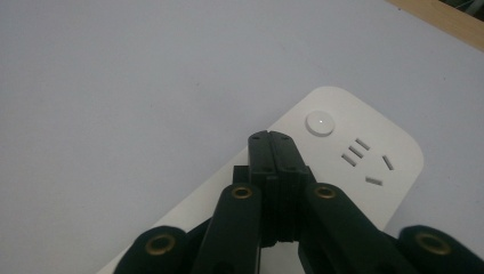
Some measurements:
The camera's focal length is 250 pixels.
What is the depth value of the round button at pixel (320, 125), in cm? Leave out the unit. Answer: 13
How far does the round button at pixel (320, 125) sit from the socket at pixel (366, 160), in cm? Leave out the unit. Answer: 3
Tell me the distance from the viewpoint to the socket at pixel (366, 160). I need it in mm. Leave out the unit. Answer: 120
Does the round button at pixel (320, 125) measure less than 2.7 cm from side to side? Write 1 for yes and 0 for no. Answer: 1
